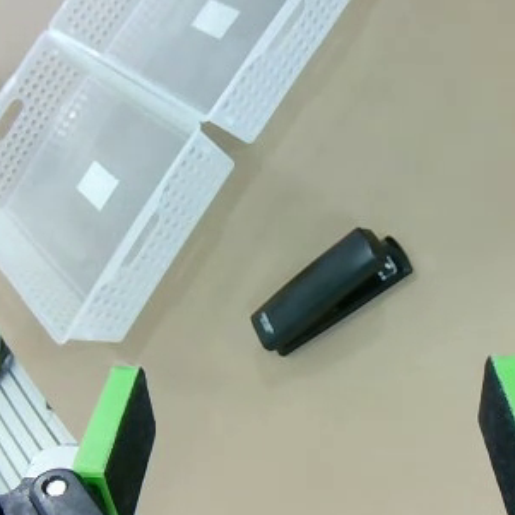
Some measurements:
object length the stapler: 12.1 cm
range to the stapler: 42.1 cm
